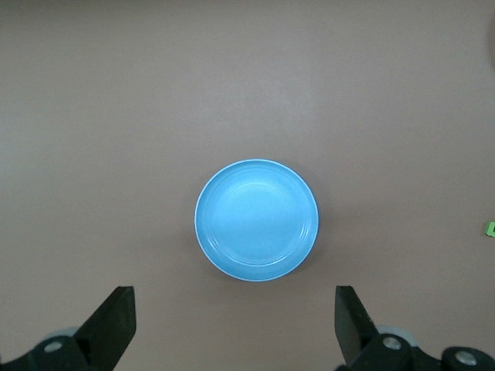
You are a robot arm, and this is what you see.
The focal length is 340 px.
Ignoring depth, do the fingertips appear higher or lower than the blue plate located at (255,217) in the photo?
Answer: lower
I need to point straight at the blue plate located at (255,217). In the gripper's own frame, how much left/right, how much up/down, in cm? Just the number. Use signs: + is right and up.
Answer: [0.7, -5.9]
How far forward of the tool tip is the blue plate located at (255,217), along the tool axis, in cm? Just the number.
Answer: 39.1
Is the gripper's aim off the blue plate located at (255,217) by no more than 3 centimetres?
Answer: no
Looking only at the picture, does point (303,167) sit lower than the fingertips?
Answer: no
